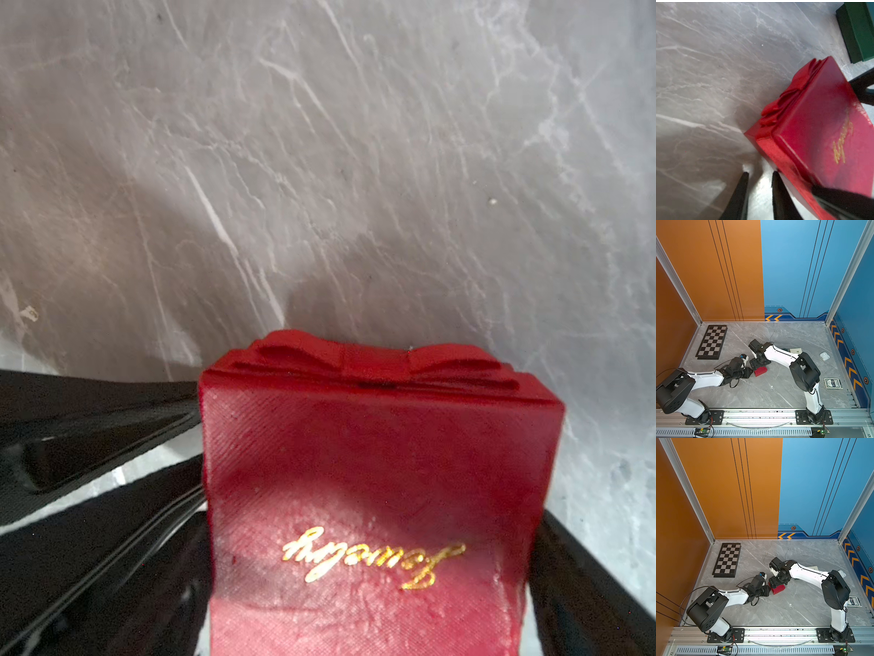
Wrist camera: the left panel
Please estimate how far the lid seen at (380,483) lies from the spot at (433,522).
I'd say 0.6 inches.
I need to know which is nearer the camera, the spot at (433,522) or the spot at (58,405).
The spot at (433,522) sits closer.
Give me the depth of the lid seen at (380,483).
The depth is 3.4 inches.
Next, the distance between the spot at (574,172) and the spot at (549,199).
0.4 inches
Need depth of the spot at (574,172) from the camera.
Roughly 4.0 inches.
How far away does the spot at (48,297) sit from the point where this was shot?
It's 6.3 inches away.
